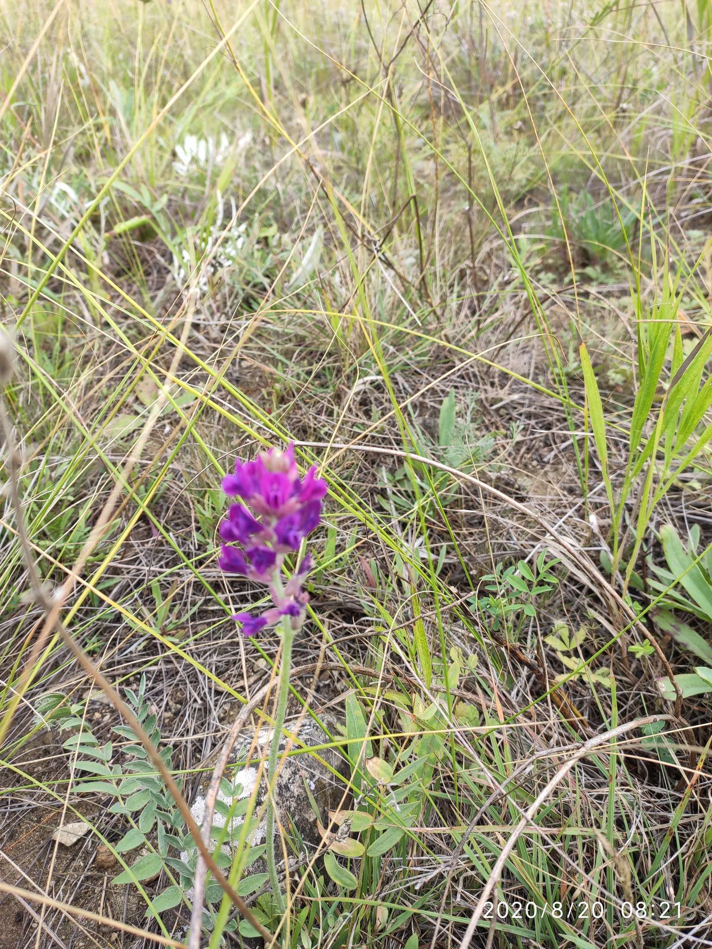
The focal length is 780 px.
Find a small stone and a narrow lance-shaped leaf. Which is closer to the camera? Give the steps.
Small stone: pixel (289, 785), depth ~ 36.6 cm
Narrow lance-shaped leaf: pixel (596, 420), depth ~ 41.1 cm
Compare the depths: 36.6 < 41.1
Closer to the camera: small stone
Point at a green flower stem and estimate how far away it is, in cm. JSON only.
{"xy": [275, 758], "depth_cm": 27.5}
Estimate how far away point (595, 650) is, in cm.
42.5
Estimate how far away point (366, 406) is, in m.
0.524
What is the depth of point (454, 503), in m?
0.477
